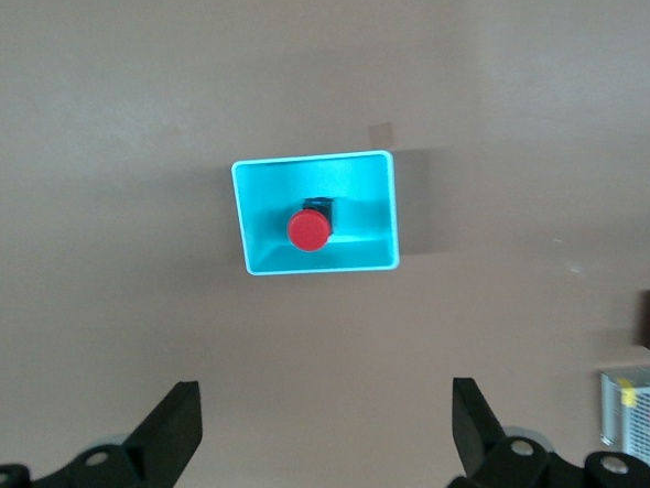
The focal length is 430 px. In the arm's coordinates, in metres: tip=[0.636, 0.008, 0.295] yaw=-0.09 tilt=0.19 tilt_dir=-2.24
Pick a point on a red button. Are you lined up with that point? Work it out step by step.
Red button: pixel (310, 228)
Going straight down, the gripper lands at: (376, 216)
Gap right in the picture ≈ -0.054 m
Gap up in the picture ≈ 0.007 m, after correcting for the viewing angle (in raw pixels, the point is below the landing spot)
Picture right, in the arm's axes = (cos(yaw), sin(yaw)) = (cos(-0.09), sin(-0.09)) = (0.996, -0.090)
Picture up, in the arm's axes = (-sin(yaw), cos(yaw)) = (0.090, 0.996)
Move = gap right · picture right + gap up · picture up = -0.054 · (0.996, -0.090) + 0.007 · (0.090, 0.996) = (-0.053, 0.012) m
Goal = tip + move = (0.636, 0.008) + (-0.053, 0.012) = (0.583, 0.020) m
Distance to move = √((-0.053)² + 0.012²) = 0.054 m
Lined up (within 0.02 m)? 0.054 ≥ 0.02, so no
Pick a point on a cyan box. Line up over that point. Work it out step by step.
Cyan box: pixel (272, 187)
Going straight down, the gripper lands at: (376, 216)
Gap right in the picture ≈ -0.110 m
Gap up in the picture ≈ 0.031 m
Picture right, in the arm's axes = (cos(yaw), sin(yaw)) = (cos(-0.09), sin(-0.09)) = (0.996, -0.090)
Picture up, in the arm's axes = (-sin(yaw), cos(yaw)) = (0.090, 0.996)
Move = gap right · picture right + gap up · picture up = -0.110 · (0.996, -0.090) + 0.031 · (0.090, 0.996) = (-0.107, 0.041) m
Goal = tip + move = (0.636, 0.008) + (-0.107, 0.041) = (0.529, 0.049) m
Distance to move = √((-0.107)² + 0.041²) = 0.115 m
Lined up before moving (within 0.02 m)? 0.115 ≥ 0.02, so no
